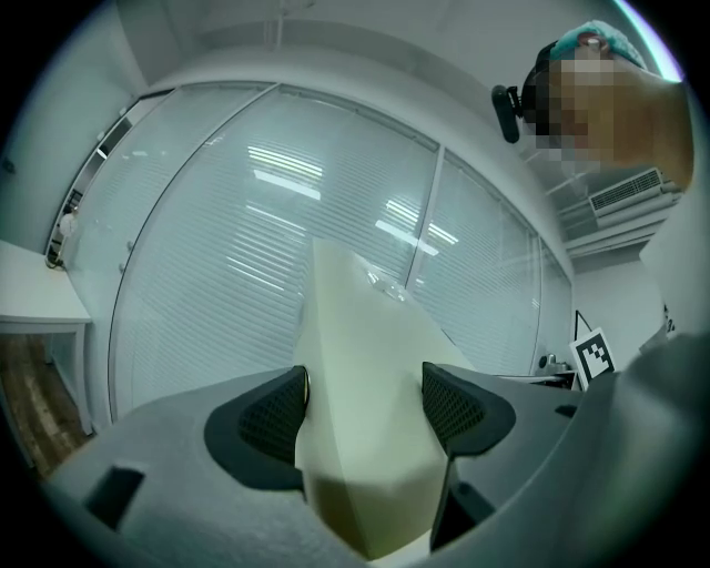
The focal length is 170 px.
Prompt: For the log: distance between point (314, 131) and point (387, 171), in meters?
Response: 0.408 m

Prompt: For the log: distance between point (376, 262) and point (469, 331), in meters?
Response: 0.518 m

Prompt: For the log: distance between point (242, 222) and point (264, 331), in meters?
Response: 0.379 m

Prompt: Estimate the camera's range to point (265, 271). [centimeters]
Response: 49.9 cm

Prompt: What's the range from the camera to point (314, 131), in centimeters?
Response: 62.3 cm

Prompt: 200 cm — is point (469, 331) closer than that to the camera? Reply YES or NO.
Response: YES

